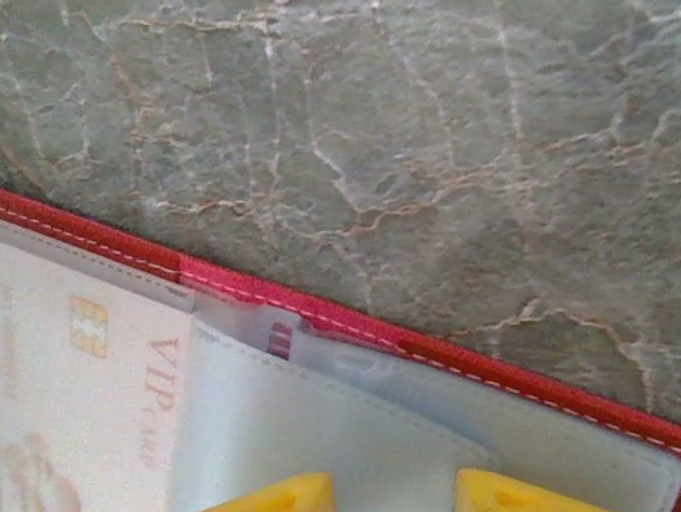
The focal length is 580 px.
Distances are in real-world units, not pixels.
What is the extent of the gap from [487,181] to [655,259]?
0.082 feet

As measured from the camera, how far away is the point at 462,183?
83mm

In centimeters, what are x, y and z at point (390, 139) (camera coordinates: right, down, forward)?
(0.8, -1.7, 8.6)

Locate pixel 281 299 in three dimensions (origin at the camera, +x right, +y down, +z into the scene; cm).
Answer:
(-1.0, 0.8, 10.0)

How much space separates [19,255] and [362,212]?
7.8 cm

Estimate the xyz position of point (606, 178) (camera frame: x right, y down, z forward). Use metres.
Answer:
(0.036, -0.010, 0.074)

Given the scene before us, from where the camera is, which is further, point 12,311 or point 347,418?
point 12,311

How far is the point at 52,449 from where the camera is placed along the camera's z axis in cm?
13.7

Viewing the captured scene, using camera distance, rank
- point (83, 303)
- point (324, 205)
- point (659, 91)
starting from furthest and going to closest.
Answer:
point (83, 303) → point (324, 205) → point (659, 91)

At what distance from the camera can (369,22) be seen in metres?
0.083

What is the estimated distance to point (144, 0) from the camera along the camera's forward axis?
0.099 meters

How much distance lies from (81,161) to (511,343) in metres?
0.087

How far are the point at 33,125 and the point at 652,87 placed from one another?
110mm

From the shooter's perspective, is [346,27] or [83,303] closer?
[346,27]

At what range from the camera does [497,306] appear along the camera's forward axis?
0.085m

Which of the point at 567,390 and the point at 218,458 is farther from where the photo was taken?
the point at 218,458

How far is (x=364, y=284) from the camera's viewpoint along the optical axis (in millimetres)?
94

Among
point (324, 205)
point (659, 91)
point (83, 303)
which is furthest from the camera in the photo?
point (83, 303)

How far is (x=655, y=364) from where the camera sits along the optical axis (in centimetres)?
7.7

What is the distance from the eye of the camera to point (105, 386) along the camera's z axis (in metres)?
0.123

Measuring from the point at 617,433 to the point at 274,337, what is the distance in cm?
5.7

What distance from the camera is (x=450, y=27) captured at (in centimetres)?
7.9
